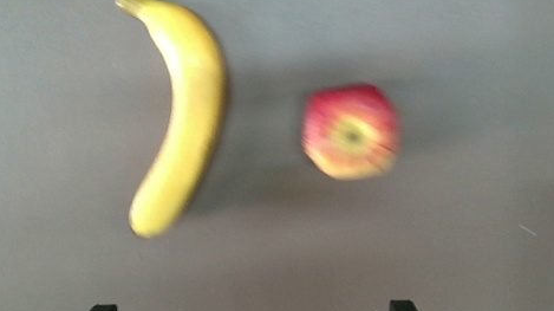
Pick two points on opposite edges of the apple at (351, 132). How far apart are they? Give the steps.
Real span ≈ 6.7 cm
Endpoints: (301, 132), (399, 132)
Apparent span = 399 - 301 = 98 px
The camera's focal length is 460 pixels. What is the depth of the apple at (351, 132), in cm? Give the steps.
Distance = focal length * real span / apparent span = 460 * 6.7 / 98 = 31.4 cm
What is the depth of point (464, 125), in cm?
36.1
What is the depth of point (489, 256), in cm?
38.7
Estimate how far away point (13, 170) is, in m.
0.38
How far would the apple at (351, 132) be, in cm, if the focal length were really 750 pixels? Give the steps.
Distance = focal length * real span / apparent span = 750 * 6.7 / 98 = 51.3 cm
